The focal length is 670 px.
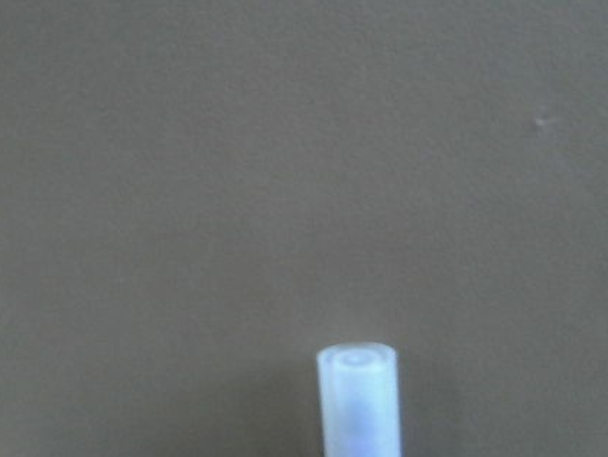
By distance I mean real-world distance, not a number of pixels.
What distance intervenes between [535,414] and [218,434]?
0.228 ft

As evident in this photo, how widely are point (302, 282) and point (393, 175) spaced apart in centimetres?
2.9

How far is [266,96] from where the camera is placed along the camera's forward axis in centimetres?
13.4

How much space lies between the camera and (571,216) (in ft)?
0.445

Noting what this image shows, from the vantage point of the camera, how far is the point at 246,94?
5.27 inches

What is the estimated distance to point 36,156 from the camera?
138 mm

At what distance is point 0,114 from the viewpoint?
0.137 metres

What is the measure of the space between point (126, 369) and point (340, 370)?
1.86 inches

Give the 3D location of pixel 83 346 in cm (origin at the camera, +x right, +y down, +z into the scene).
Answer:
(-4.8, 2.5, 14.5)

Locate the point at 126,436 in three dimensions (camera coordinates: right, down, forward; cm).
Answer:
(-3.9, 4.6, 14.8)

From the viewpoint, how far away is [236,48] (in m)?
0.132

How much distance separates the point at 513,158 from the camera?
13.4 cm

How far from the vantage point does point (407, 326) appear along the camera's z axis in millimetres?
141

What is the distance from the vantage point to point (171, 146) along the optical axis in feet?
0.447

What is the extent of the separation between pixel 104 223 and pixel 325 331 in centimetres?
5.2

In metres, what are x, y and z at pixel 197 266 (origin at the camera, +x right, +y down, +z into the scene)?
(-0.022, 0.008, 0.141)

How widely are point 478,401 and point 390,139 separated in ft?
0.196
